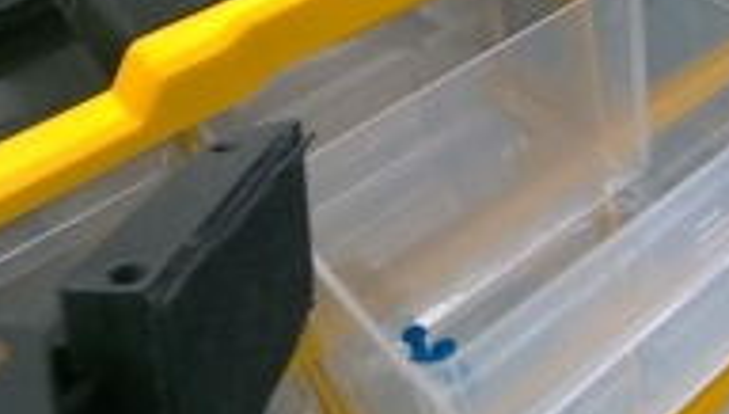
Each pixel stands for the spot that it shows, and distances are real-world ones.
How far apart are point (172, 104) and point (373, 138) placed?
4.4cm

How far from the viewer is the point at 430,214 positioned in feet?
0.709

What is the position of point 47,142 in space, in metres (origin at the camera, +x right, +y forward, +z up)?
(-0.065, 0.186, 0.014)

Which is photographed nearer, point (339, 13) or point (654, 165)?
point (339, 13)

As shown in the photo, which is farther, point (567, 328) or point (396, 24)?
point (396, 24)

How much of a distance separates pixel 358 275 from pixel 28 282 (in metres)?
0.073

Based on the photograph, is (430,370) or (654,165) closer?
(430,370)

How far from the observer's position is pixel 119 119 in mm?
187

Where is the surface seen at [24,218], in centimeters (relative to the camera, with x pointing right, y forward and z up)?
(-6.9, 18.8, -0.2)

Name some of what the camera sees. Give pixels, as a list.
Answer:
- small blue screw (427,343)

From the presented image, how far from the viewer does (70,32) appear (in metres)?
0.224

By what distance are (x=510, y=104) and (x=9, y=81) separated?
0.121 metres

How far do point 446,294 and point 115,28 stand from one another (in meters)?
0.110

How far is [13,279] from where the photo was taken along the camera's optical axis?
0.625 feet

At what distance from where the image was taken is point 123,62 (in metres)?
0.193

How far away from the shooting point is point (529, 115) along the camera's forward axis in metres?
0.215

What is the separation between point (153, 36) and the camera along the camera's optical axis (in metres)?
0.192

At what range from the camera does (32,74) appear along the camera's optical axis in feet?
0.698
